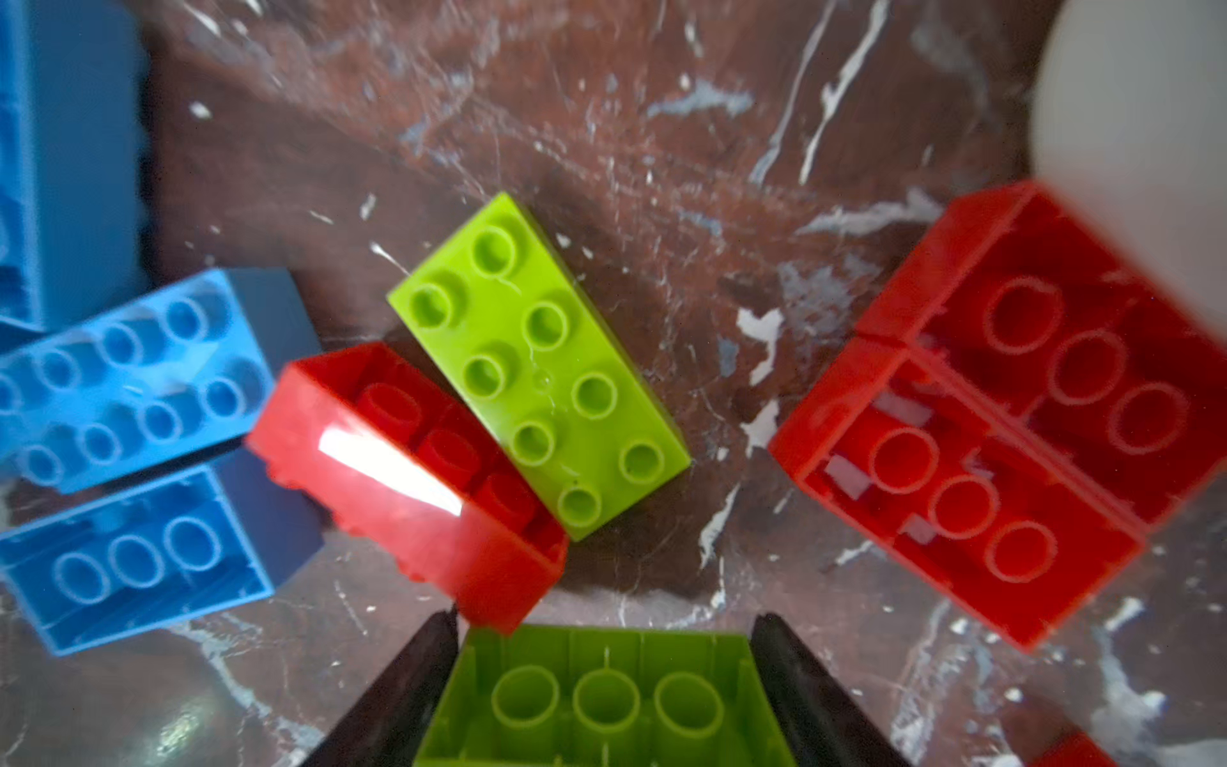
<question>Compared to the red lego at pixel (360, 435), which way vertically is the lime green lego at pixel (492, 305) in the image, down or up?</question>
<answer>up</answer>
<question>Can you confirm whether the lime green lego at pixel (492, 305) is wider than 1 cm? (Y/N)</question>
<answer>Y</answer>
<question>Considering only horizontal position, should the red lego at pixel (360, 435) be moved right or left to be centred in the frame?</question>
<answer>right</answer>
